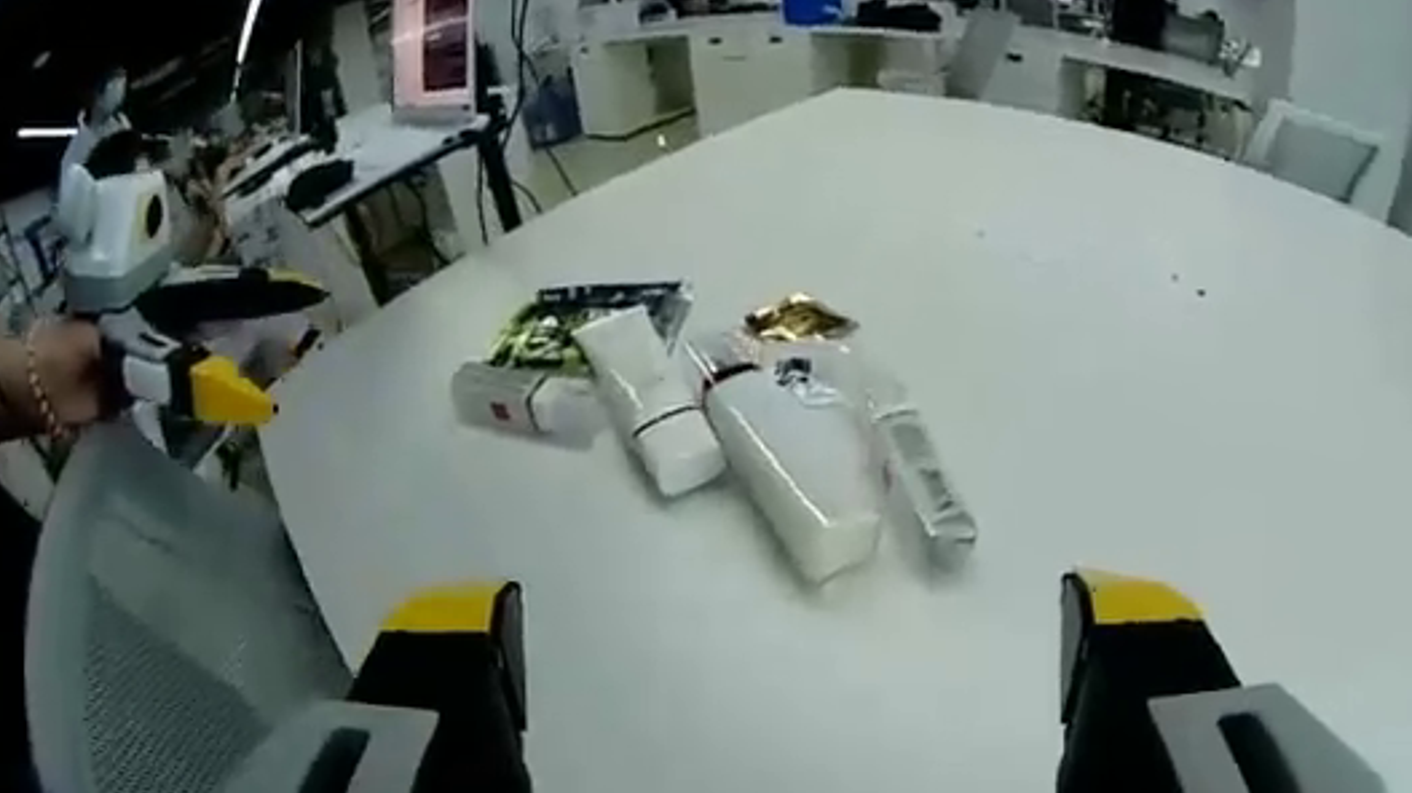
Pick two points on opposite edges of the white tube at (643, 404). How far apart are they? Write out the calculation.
Actual size ≈ 4.9 cm
Opposite edges: (614, 419), (688, 382)
Size in pixels = sqrt((688 - 614)^2 + (419 - 382)^2) = 83 px
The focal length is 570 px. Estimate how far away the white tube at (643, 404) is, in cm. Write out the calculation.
Depth = focal length * actual size / size in pixels = 570 * 4.9 / 83 = 33.7 cm
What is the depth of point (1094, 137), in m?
0.81
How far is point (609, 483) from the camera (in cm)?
30.7
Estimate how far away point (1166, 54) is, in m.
2.65
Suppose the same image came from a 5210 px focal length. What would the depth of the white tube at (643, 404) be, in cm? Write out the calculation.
Depth = focal length * actual size / size in pixels = 5210 * 4.9 / 83 = 307.6 cm
